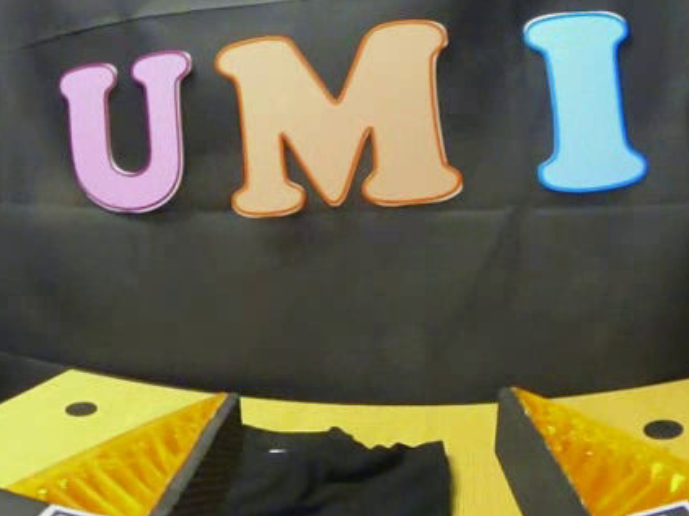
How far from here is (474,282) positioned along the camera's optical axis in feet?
2.420

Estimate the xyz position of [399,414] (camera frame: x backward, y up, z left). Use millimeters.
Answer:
(-747, -258, -79)

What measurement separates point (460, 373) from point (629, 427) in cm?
26.5

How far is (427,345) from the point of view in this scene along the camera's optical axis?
76.7 centimetres

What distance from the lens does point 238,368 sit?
837 millimetres

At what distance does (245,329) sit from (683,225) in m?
0.680

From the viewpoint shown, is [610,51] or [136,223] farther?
[136,223]

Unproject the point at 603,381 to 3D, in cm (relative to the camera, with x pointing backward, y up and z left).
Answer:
(-71.6, -21.7, -38.0)

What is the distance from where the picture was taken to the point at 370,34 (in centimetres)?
70.6

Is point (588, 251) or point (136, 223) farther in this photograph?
point (136, 223)

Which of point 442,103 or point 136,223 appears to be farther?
point 136,223

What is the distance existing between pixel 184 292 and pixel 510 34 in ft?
2.181

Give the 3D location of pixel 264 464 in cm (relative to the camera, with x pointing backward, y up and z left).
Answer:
(-59.7, -28.3, 9.5)

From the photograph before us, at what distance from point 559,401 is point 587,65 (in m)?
0.555

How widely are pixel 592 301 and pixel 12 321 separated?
1.046m

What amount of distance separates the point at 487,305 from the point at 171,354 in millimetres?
515

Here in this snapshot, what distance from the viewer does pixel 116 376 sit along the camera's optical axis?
0.881 metres

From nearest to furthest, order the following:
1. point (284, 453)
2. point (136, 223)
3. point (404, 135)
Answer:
point (284, 453) → point (404, 135) → point (136, 223)

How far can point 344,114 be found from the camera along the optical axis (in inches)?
28.79

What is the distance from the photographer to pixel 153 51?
785mm

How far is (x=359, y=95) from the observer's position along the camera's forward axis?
722mm

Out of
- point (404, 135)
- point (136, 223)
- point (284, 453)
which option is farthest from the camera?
point (136, 223)

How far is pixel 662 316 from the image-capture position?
686 mm
